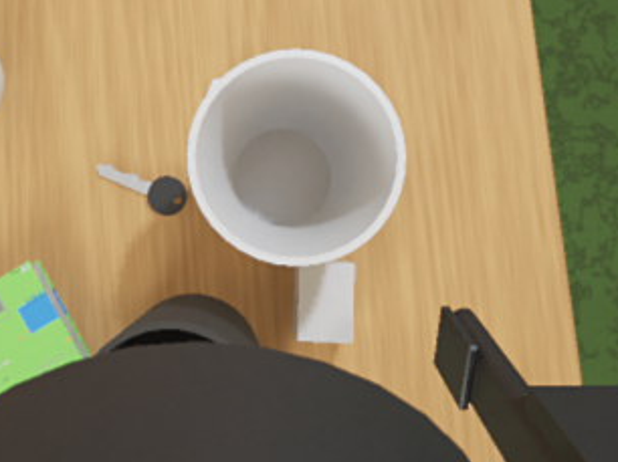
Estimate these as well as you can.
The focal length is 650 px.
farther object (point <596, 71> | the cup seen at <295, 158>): Point <596, 71>
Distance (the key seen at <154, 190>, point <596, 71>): 1141 mm
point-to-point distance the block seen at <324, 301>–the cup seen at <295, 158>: 79 mm
